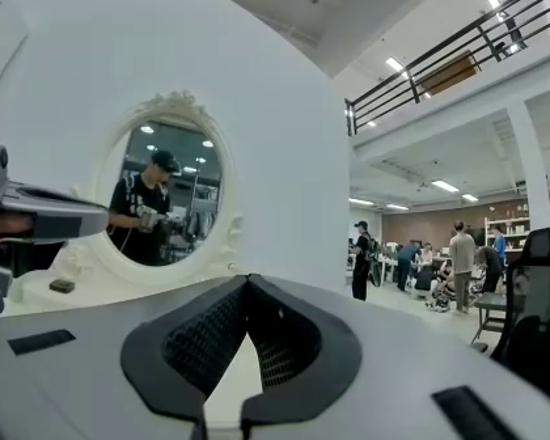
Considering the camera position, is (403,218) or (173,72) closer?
(173,72)

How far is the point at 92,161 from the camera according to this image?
468 mm

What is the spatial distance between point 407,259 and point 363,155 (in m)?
2.978

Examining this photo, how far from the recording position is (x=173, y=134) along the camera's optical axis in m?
0.625

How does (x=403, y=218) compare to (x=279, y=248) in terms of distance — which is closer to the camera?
(x=279, y=248)

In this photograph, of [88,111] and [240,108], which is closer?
[88,111]

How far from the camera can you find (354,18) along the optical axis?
2.719 meters

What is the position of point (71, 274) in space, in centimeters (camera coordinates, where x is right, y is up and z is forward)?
(-62.8, -21.1, 44.0)

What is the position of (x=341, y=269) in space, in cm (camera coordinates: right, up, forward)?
(33.2, -25.0, 100.3)

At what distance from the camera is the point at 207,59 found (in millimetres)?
640

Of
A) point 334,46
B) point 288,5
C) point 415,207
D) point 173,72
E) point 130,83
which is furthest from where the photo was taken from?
point 415,207

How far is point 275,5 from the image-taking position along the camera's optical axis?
2.759 metres

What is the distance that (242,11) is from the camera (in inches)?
29.01

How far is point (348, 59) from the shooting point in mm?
3397

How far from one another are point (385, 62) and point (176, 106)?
5.258 m

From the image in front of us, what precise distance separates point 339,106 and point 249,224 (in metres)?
0.891

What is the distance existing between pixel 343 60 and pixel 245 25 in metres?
4.090

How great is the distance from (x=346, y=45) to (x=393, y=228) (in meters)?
5.019

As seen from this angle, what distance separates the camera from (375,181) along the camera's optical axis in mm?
4141

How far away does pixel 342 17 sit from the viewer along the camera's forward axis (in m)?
2.866

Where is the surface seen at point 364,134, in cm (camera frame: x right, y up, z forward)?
(152.3, 135.1, 297.9)

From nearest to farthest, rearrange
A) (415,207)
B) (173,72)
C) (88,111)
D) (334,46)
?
1. (88,111)
2. (173,72)
3. (334,46)
4. (415,207)

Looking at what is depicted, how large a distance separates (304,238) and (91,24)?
1.396 metres
